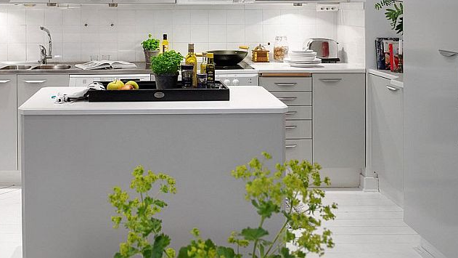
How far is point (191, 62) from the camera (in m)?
3.137
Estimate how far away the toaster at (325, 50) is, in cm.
525.8
